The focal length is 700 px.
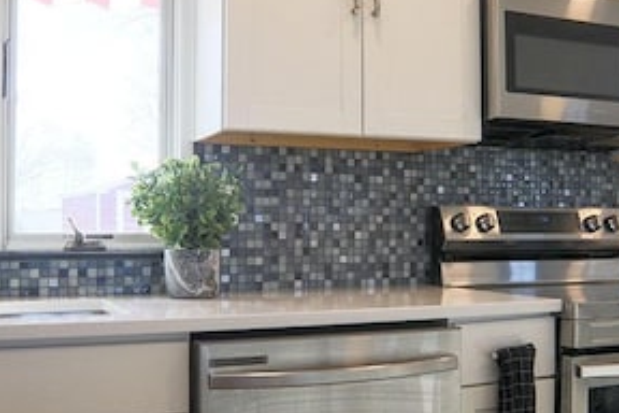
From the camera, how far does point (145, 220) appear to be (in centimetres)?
194

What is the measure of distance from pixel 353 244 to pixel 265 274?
0.32 metres

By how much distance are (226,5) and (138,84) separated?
49 centimetres

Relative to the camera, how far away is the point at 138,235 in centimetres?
221

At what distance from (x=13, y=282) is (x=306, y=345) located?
3.08 ft

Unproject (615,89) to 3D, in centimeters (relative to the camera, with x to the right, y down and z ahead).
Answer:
(102, -39, 236)

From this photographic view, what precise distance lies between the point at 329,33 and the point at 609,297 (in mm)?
1106

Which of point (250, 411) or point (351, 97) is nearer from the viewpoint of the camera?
point (250, 411)

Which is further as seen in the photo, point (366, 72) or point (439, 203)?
point (439, 203)

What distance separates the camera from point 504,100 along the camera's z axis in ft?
7.09

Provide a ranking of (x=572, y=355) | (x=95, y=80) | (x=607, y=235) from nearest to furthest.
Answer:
(x=572, y=355), (x=95, y=80), (x=607, y=235)

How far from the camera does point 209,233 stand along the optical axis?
1950mm

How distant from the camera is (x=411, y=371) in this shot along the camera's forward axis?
5.41 feet

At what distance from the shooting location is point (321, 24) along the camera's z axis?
2.01m

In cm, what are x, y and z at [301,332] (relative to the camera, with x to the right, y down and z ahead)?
(-2, 29, 160)

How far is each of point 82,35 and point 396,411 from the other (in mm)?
1470

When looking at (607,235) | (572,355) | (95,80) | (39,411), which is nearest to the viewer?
(39,411)

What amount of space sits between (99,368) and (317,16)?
3.73 feet

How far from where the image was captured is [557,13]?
7.38ft

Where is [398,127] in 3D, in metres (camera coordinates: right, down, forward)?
(0.26, -0.23, 2.09)

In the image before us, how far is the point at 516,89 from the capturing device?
2185 millimetres

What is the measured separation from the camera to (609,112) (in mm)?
2320

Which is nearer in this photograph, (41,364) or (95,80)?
(41,364)
